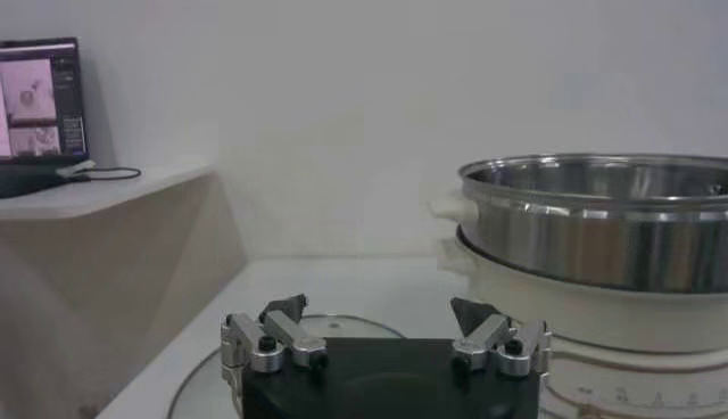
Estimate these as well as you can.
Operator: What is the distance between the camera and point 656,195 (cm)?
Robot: Roughly 47.4 centimetres from the viewpoint.
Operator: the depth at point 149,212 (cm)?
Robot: 84.2 centimetres or so.
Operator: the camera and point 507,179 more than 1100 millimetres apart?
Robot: No
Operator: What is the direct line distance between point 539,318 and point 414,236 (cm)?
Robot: The distance is about 43.0 centimetres.
